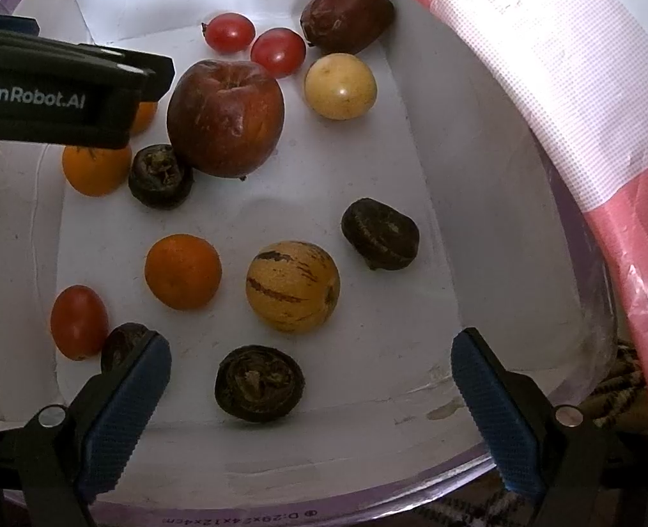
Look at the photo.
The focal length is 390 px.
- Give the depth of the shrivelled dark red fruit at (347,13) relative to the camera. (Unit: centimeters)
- 21.8cm
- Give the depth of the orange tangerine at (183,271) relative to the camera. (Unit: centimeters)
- 17.8cm
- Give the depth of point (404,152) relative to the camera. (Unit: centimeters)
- 23.9cm
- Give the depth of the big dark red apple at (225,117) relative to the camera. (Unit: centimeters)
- 18.0cm
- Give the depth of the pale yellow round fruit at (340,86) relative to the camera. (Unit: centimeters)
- 21.0cm
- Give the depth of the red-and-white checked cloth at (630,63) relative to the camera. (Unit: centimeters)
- 4.8cm
